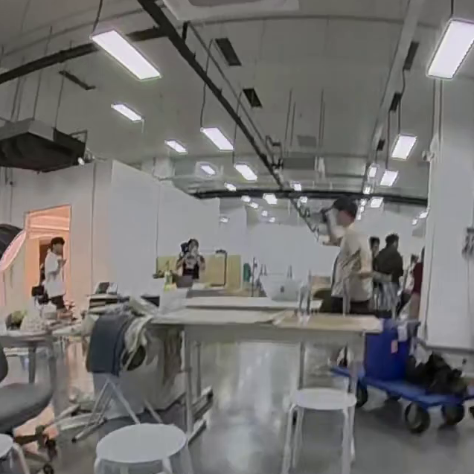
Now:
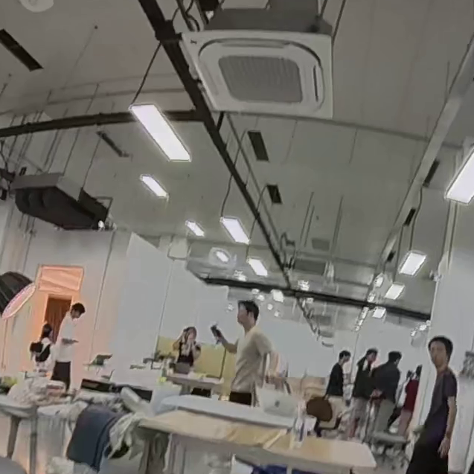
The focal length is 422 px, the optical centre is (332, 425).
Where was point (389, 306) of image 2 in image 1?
[385, 194]
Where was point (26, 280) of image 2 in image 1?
[15, 230]
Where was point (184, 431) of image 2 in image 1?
[196, 320]
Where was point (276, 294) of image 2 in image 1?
[269, 198]
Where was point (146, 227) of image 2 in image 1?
[126, 154]
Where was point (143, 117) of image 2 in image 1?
[106, 43]
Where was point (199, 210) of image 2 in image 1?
[177, 127]
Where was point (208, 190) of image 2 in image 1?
[184, 104]
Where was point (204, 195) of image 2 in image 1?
[180, 110]
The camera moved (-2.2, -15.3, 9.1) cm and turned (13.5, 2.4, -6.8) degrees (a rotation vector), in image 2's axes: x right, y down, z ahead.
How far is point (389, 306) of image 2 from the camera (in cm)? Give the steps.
Match in image 1: (385, 194)
Lens distortion: too large to triangulate
Depth by eye ~ 714.0 cm
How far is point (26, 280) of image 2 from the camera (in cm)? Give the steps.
Match in image 1: (15, 230)
Lens distortion: too large to triangulate
Depth by eye ~ 538.0 cm
